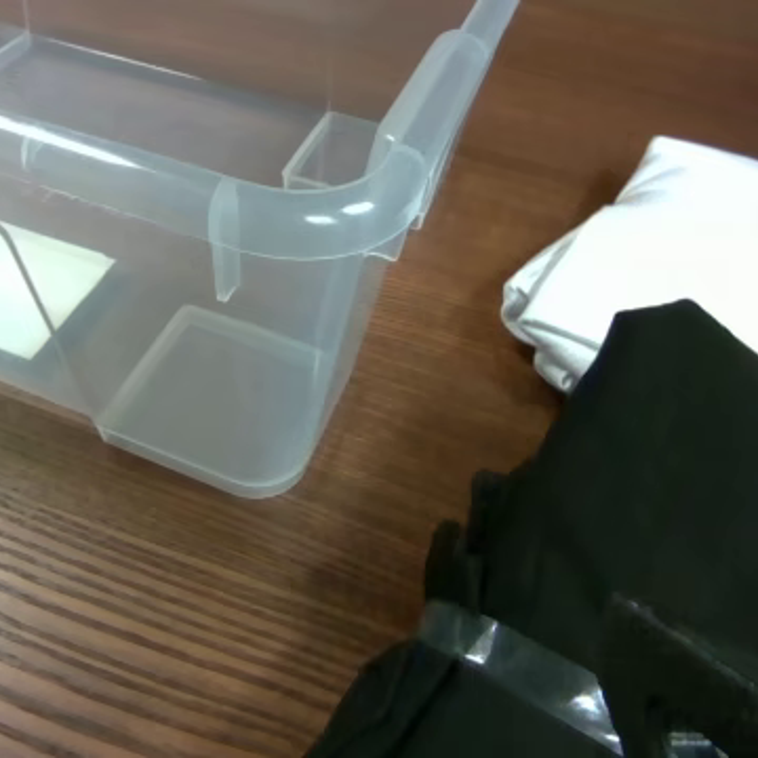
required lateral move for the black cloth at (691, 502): right
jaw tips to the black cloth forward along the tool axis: 8.5 centimeters
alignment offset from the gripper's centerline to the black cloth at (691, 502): right by 11.2 centimeters; down by 3.8 centimeters
